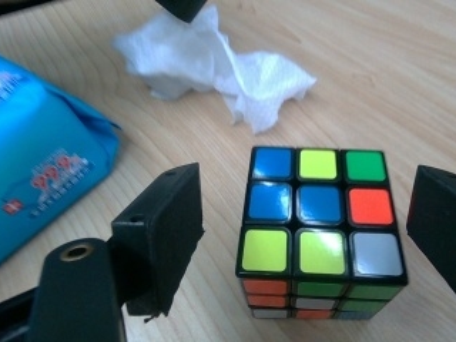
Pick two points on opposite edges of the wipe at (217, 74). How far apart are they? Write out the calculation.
Actual span ~ 11.2 cm
Edges: (147, 24), (277, 117)
Apparent span = sqrt((277 - 147)**2 + (117 - 24)**2) = 160 px
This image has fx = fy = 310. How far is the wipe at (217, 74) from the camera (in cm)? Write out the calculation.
Depth = focal length * actual span / apparent span = 310 * 11.2 / 160 = 21.7 cm
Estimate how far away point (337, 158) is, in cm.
10.7
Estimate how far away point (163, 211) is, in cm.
7.1
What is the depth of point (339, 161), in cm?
10.7
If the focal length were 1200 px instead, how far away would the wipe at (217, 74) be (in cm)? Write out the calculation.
Depth = focal length * actual span / apparent span = 1200 * 11.2 / 160 = 84.0 cm
